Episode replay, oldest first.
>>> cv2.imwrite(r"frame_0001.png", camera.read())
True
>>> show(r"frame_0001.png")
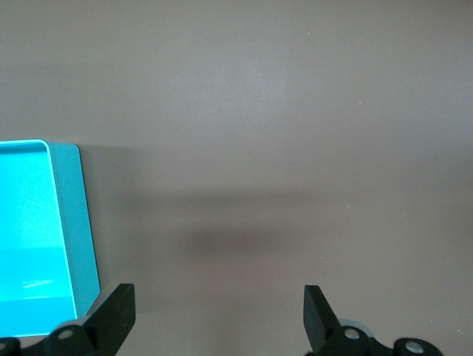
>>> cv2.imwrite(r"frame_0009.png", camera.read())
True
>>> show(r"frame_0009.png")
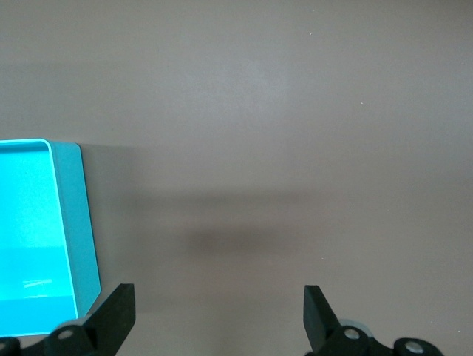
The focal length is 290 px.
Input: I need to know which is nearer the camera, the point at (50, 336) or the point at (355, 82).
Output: point at (50, 336)
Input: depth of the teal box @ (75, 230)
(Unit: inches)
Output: 19.0
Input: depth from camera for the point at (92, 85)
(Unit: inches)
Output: 19.9
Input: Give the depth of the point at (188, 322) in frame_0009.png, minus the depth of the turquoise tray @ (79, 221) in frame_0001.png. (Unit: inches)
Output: 3.1
